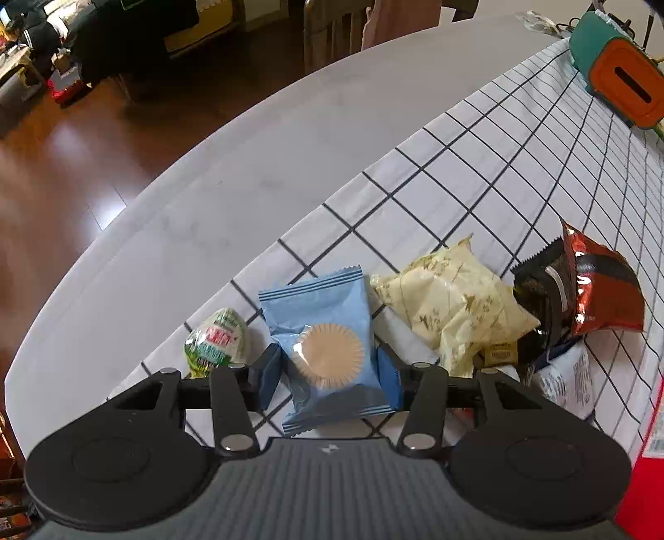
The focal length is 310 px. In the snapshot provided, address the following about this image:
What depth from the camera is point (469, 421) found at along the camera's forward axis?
6.01 inches

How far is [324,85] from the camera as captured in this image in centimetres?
24.2

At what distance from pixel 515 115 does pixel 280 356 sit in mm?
319

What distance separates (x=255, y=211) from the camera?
0.197 m

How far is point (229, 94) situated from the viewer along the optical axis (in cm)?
121.9

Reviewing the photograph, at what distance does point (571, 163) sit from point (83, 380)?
1.556ft

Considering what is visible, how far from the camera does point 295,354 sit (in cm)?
13.9

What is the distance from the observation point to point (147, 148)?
43.54 inches

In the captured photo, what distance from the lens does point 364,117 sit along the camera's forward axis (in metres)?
0.229

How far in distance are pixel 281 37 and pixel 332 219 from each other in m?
1.859

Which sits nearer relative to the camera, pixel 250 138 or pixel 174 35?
pixel 250 138

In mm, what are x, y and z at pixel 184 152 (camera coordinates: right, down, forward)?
(-588, -510, 1102)

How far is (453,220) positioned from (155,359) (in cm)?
21.4

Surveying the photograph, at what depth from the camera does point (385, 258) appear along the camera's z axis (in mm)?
190

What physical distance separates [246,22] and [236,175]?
1.884m

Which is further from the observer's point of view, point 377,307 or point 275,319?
point 377,307

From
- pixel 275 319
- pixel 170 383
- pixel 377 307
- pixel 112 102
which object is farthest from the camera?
pixel 112 102

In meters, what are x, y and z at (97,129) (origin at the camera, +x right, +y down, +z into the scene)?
(-1.200, -0.765, 1.138)

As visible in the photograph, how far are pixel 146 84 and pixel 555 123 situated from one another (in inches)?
66.55

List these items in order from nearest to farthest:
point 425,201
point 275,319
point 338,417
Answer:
1. point 338,417
2. point 275,319
3. point 425,201

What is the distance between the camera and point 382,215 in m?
0.199

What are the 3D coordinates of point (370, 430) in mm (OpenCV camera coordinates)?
(24, 86, 157)

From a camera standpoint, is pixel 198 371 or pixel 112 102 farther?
pixel 112 102
